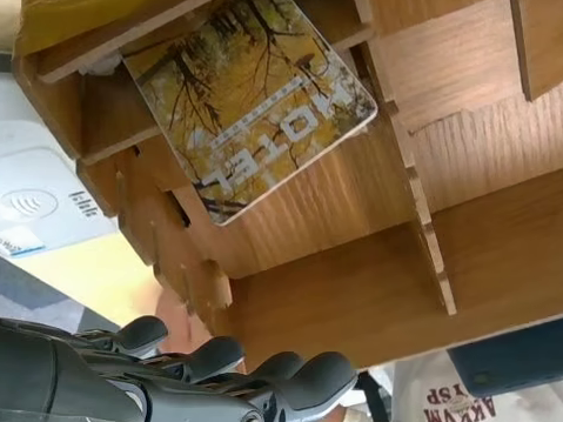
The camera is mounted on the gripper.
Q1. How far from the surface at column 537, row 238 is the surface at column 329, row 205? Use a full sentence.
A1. Taking depth into account, the surface at column 329, row 205 and the surface at column 537, row 238 are 3.6 inches apart.

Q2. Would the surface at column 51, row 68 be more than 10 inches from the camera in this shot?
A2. no

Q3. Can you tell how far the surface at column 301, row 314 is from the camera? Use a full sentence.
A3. The surface at column 301, row 314 sits 10.1 inches from the camera.

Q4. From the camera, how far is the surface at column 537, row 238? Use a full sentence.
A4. The surface at column 537, row 238 sits 9.4 inches from the camera.

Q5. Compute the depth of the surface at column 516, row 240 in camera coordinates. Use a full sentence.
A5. Measured from the camera, the surface at column 516, row 240 is 9.5 inches away.

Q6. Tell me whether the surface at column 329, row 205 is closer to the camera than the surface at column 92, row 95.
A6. no

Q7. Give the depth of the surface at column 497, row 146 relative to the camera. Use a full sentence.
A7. Seen from the camera, the surface at column 497, row 146 lies at a depth of 9.3 inches.

